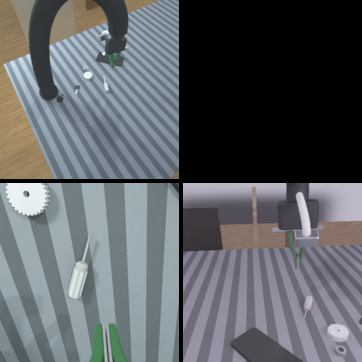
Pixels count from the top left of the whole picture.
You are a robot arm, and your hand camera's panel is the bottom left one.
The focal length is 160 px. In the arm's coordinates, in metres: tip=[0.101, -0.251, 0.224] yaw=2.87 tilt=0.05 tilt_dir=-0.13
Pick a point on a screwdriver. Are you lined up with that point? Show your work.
Screwdriver: pixel (79, 275)
Where the gripper would land: (103, 267)
Offset right in the picture: about -0.031 m
Offset up in the picture: about -0.007 m
Picture right, in the arm's axes = (cos(yaw), sin(yaw)) = (cos(2.87), sin(2.87)) = (-0.963, 0.268)
Picture up, in the arm's axes = (-sin(yaw), cos(yaw)) = (-0.268, -0.963)
Move = offset right * picture right + offset up * picture up = -0.031 * (-0.963, 0.268) + (-0.007) * (-0.268, -0.963) = (0.032, -0.002) m
Target = tip + move = (0.101, -0.251) + (0.032, -0.002) = (0.133, -0.253) m
Distance to move = sqrt(0.032^2 + (-0.002)^2) = 0.032 m
Lined up (within 0.02 m)? 0.032 >= 0.02, so no
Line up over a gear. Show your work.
Gear: pixel (30, 202)
Where the gripper would land: (103, 267)
Offset right in the picture: about -0.084 m
Offset up in the picture: about 0.081 m
Picture right, in the arm's axes = (cos(yaw), sin(yaw)) = (cos(2.87), sin(2.87)) = (-0.963, 0.268)
Picture up, in the arm's axes = (-sin(yaw), cos(yaw)) = (-0.268, -0.963)
Move = offset right * picture right + offset up * picture up = -0.084 * (-0.963, 0.268) + 0.081 * (-0.268, -0.963) = (0.059, -0.101) m
Target = tip + move = (0.101, -0.251) + (0.059, -0.101) = (0.160, -0.352) m
Distance to move = sqrt(0.059^2 + (-0.101)^2) = 0.117 m
Already lined up (within 0.02 m)? 0.117 >= 0.02, so no
